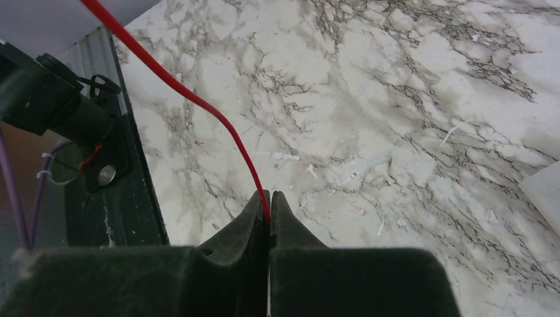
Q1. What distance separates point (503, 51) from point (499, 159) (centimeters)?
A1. 12.1

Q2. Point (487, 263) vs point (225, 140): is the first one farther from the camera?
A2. No.

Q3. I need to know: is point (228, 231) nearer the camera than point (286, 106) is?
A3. Yes.

